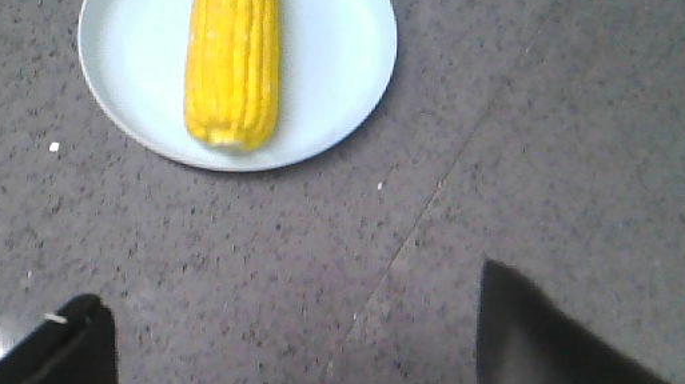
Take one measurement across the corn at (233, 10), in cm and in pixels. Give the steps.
Physical size ≈ 4.7 cm
Edge pixels: (192, 9), (278, 12)
Size in the image = √((278 - 192)² + (12 - 9)²) = 86 px
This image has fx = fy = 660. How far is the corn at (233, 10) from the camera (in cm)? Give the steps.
Distance from the camera = focal length · physical size / size in the image = 660 · 4.7 / 86 = 36.1 cm
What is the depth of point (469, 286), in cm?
35.1
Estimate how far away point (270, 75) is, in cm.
34.8
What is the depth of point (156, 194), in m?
0.361
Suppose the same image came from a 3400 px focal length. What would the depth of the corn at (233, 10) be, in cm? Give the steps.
Distance from the camera = focal length · physical size / size in the image = 3400 · 4.7 / 86 = 185.8 cm
